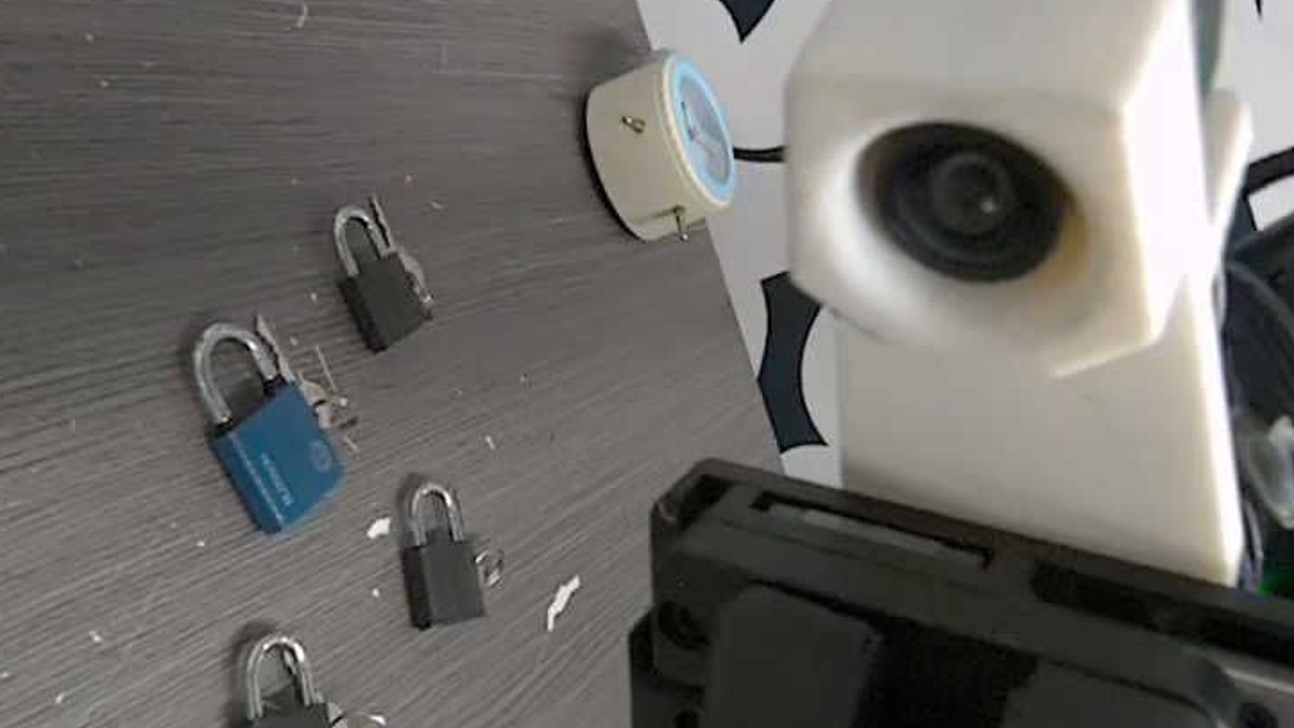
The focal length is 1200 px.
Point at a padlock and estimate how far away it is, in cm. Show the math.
Location: (269, 442)
Endpoints: (207, 329), (313, 512)
Span in the image = sqrt((313 - 207)^2 + (512 - 329)^2) = 211 px
Actual span ≈ 6.5 cm
Depth = focal length * actual span / span in the image = 1200 * 6.5 / 211 = 37.0 cm
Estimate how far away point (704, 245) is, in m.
0.748
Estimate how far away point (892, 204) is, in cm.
11.3
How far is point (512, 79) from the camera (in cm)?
60.1
